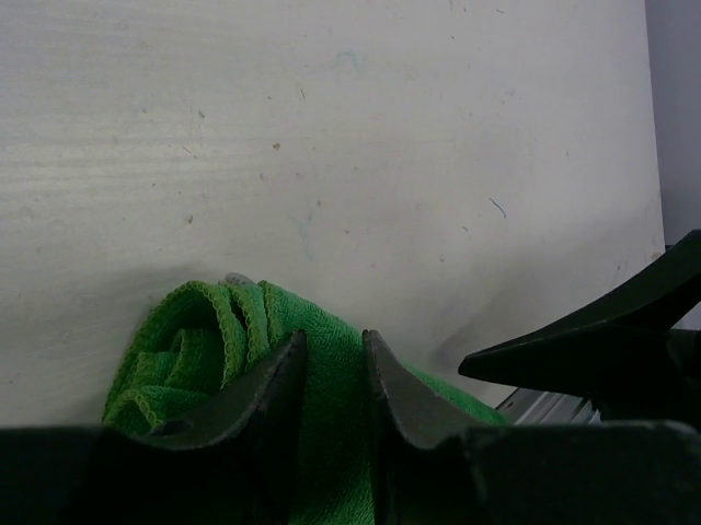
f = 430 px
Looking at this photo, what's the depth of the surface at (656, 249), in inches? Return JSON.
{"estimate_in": 22.6}
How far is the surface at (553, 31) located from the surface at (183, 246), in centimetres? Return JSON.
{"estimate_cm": 36.8}
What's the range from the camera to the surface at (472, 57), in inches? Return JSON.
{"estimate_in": 11.0}
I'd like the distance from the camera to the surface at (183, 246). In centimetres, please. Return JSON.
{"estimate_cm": 15.3}
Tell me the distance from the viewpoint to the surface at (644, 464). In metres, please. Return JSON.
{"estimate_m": 0.032}
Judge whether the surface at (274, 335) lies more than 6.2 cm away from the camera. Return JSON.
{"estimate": true}
